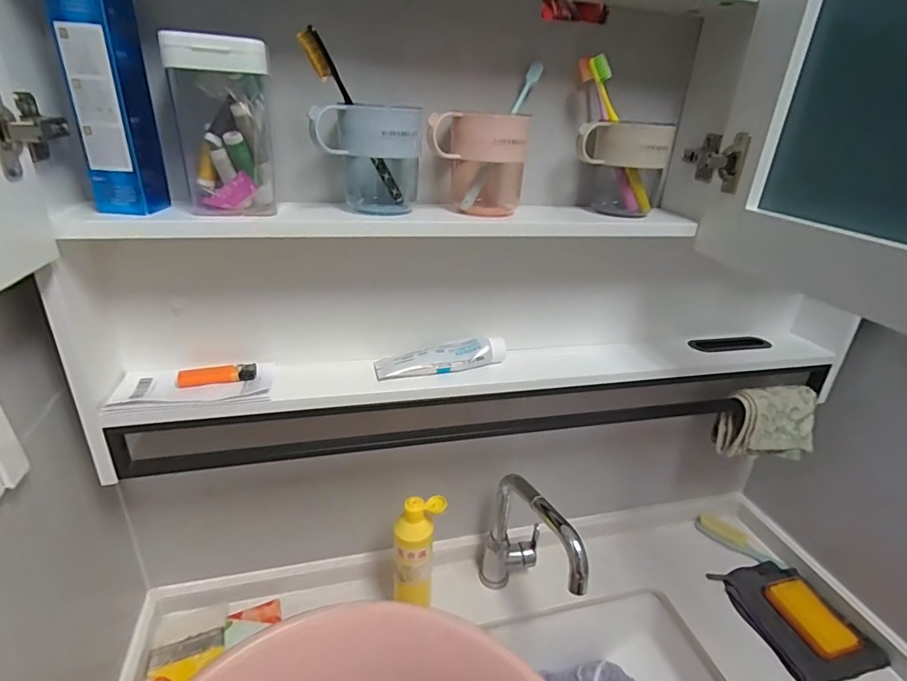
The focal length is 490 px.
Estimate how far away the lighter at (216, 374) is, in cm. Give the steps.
Edges: (176, 379), (257, 370)
Physical span parallel to the image plane ≈ 9.3 cm
Apparent span = √((257 − 176)² + (379 − 370)²) = 81 px
Distance = focal length × physical span / apparent span = 490 × 9.3 / 81 = 56.3 cm
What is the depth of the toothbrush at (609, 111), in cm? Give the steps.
Edges: (595, 55), (647, 212)
Physical span parallel to the image plane ≈ 18.9 cm
Apparent span = √((647 − 595)² + (212 − 55)²) = 165 px
Distance = focal length × physical span / apparent span = 490 × 18.9 / 165 = 56.1 cm
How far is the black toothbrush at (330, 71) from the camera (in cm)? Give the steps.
Edges: (303, 29), (397, 204)
Physical span parallel to the image plane ≈ 19.4 cm
Apparent span = √((397 − 303)² + (204 − 29)²) = 199 px
Distance = focal length × physical span / apparent span = 490 × 19.4 / 199 = 47.8 cm
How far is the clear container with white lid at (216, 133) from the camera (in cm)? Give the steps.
Edges: (212, 33), (222, 215)
Physical span parallel to the image plane ≈ 16.5 cm
Apparent span = √((222 − 212)² + (215 − 33)²) = 182 px
Distance = focal length × physical span / apparent span = 490 × 16.5 / 182 = 44.4 cm
